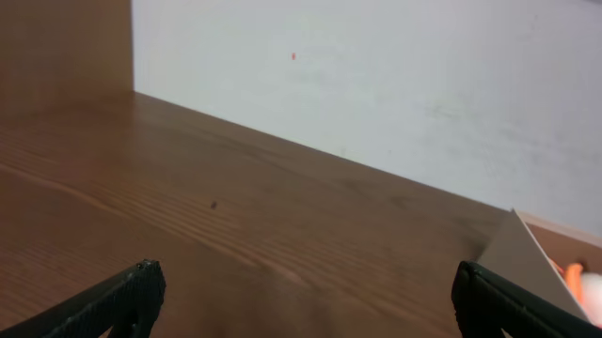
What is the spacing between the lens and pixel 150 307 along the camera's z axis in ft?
0.29

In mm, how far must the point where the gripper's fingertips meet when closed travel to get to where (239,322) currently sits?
214

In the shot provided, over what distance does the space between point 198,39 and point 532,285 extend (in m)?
0.68

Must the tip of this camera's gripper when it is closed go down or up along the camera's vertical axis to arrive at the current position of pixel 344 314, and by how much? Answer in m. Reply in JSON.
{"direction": "down", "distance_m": 0.112}

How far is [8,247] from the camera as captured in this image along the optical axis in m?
0.29

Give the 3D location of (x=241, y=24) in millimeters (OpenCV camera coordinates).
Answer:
(-121, -283, 593)

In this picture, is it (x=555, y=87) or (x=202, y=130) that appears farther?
(x=202, y=130)

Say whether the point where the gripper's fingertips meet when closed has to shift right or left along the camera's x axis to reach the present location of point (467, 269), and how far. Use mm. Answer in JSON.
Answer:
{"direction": "right", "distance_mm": 48}

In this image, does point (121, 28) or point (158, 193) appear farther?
point (121, 28)

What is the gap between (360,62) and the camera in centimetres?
55.6

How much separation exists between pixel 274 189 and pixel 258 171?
55 millimetres

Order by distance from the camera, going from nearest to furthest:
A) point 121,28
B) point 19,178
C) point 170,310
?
point 170,310, point 19,178, point 121,28

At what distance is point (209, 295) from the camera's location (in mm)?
290

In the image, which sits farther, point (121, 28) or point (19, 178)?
point (121, 28)

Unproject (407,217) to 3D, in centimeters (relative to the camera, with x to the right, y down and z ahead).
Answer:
(16.9, 7.8, 49.5)

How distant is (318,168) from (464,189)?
0.962 feet

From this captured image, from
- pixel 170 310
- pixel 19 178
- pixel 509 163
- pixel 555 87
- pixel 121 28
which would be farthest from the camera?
pixel 121 28

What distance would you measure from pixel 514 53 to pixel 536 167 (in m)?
0.21

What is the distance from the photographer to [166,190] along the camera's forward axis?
418mm

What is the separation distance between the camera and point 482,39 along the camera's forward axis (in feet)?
1.60

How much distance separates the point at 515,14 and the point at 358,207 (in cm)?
38.2

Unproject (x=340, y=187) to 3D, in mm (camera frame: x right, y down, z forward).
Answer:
(65, 31, 531)

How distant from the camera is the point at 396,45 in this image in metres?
0.53

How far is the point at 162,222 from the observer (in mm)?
362

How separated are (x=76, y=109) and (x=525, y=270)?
734mm

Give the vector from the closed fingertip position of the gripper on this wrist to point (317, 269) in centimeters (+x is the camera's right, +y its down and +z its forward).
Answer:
(1.7, 8.1, 25.5)

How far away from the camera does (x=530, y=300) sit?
66 millimetres
